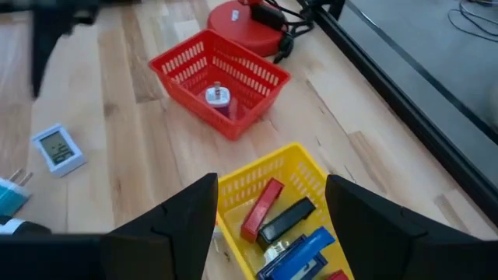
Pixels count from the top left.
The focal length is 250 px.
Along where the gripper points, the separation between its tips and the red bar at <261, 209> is 11.3 centimeters.
